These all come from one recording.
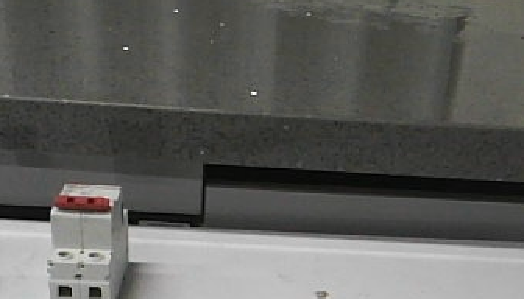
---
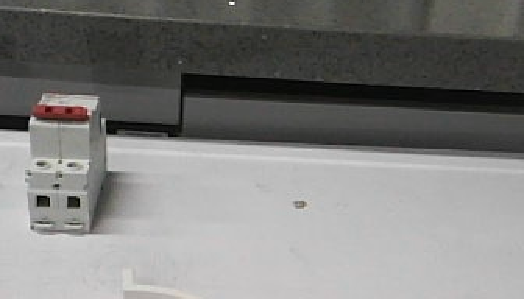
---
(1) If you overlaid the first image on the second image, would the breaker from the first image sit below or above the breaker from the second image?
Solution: Below.
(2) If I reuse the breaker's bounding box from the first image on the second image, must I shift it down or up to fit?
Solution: Up.
